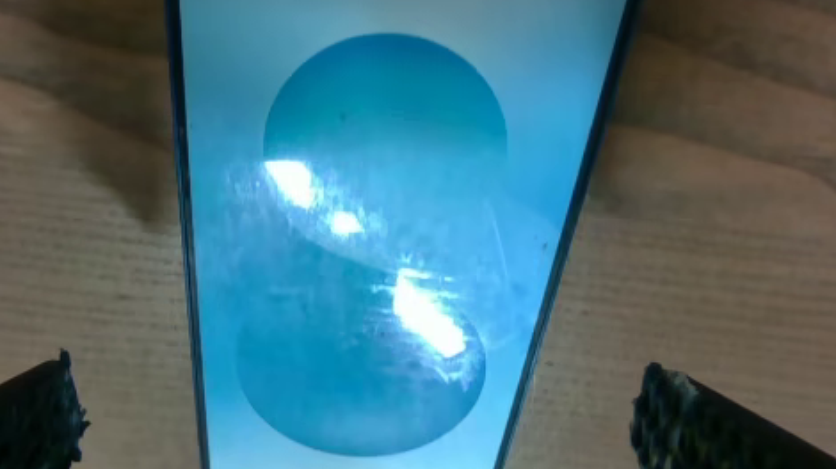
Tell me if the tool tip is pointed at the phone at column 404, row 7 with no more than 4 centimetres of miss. no
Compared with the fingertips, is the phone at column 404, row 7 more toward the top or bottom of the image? top
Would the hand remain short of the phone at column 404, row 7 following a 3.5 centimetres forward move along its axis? no
